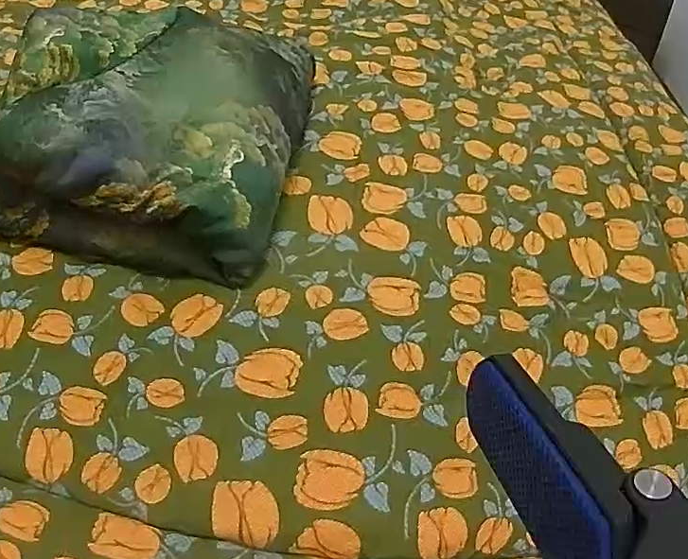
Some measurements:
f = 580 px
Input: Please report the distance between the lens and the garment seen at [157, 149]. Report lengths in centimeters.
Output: I'd estimate 47.7 centimeters.
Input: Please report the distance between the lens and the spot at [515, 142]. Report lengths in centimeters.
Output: I'd estimate 73.9 centimeters.
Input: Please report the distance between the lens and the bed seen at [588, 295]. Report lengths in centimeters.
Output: I'd estimate 58.2 centimeters.
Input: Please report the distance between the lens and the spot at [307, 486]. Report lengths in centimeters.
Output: I'd estimate 40.8 centimeters.
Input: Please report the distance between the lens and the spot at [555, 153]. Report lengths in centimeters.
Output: I'd estimate 73.0 centimeters.
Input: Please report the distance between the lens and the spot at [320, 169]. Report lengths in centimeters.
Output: I'd estimate 64.1 centimeters.
